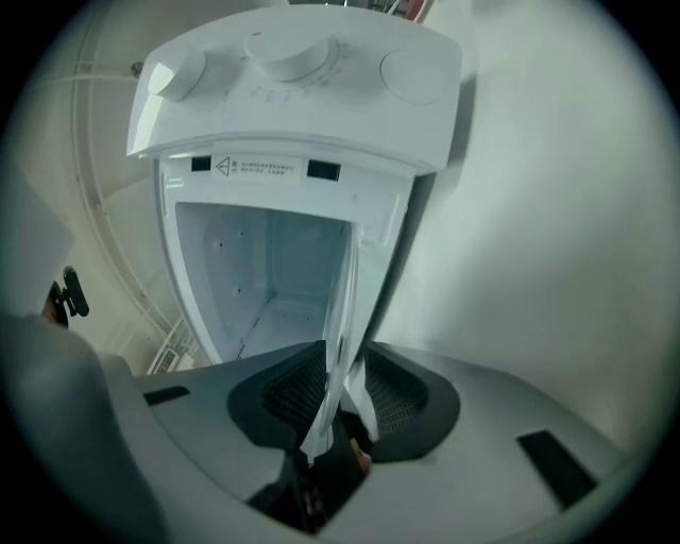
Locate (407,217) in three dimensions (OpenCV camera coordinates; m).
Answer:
(0.063, -0.048, 0.148)

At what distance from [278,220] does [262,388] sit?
1.148 feet

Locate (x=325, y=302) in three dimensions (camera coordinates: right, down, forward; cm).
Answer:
(-4.9, 10.2, 43.9)

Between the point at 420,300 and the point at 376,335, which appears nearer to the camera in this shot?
the point at 420,300

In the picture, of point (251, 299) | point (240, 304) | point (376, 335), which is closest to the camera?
point (376, 335)

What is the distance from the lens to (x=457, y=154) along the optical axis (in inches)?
3.21

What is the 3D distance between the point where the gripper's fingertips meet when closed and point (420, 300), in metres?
0.072

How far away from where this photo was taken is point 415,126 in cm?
6.2

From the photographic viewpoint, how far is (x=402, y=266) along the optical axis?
150mm

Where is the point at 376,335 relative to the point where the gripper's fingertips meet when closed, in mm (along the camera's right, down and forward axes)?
(48, 32, 77)

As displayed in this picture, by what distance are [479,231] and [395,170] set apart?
0.063 meters

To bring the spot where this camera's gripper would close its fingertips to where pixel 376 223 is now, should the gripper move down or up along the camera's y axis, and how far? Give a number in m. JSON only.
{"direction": "up", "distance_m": 0.085}

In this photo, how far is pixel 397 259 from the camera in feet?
0.524

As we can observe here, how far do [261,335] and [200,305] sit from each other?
188mm

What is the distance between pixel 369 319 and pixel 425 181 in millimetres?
141

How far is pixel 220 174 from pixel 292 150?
2.48 inches

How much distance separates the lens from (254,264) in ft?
1.108

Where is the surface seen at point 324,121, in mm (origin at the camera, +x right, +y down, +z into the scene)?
(-9, -70, 62)

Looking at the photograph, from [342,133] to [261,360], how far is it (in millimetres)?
120

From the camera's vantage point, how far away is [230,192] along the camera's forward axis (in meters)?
0.102

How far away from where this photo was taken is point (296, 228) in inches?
14.08

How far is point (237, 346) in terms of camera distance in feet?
0.825

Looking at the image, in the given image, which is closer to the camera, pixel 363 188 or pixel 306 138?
pixel 306 138

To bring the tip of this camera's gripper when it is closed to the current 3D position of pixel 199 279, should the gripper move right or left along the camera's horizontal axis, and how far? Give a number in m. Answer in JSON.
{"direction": "left", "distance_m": 0.163}

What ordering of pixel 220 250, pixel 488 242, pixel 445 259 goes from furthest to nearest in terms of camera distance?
1. pixel 220 250
2. pixel 445 259
3. pixel 488 242

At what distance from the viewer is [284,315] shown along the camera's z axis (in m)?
0.393

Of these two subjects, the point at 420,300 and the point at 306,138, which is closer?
the point at 306,138
